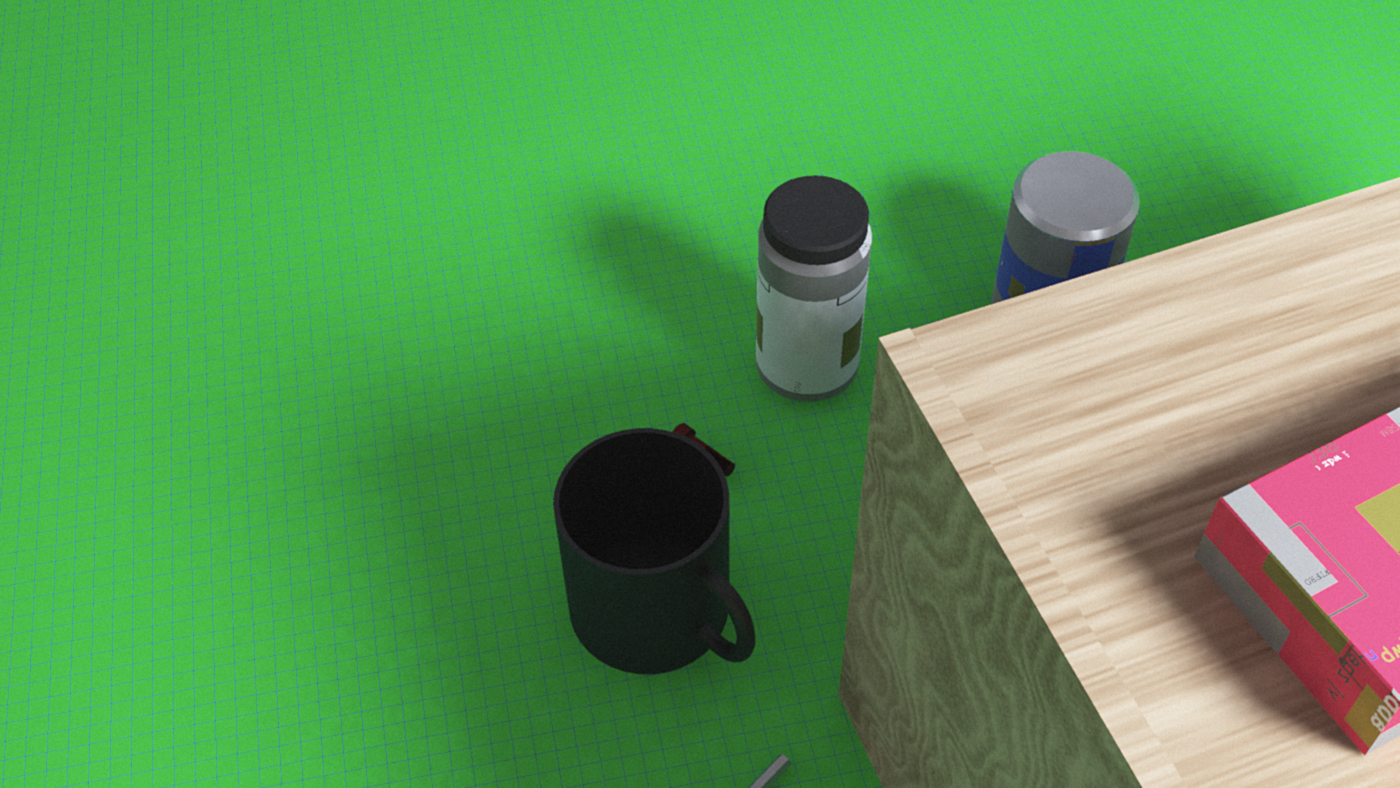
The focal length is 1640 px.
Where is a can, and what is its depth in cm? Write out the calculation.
Pixel: (1064, 222)
Edges: (1007, 222), (1128, 245)
Apparent size = √((1128 − 1007)² + (245 − 222)²) = 123 px
Actual size ≈ 7.1 cm
Distance from the camera = focal length × actual size / apparent size = 1640 × 7.1 / 123 = 94.7 cm
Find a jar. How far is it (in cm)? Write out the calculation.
Pixel: (811, 287)
Edges: (757, 287), (866, 289)
Apparent size = √((866 − 757)² + (289 − 287)²) = 109 px
Actual size ≈ 6.3 cm
Distance from the camera = focal length × actual size / apparent size = 1640 × 6.3 / 109 = 94.8 cm
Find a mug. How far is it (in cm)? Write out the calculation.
Pixel: (648, 525)
Edges: (632, 429), (669, 671)
Apparent size = √((669 − 632)² + (671 − 429)²) = 245 px
Actual size ≈ 13.5 cm
Distance from the camera = focal length × actual size / apparent size = 1640 × 13.5 / 245 = 90.4 cm
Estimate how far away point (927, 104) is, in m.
1.174
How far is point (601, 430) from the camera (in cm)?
100.0
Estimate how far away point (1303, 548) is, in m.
0.541
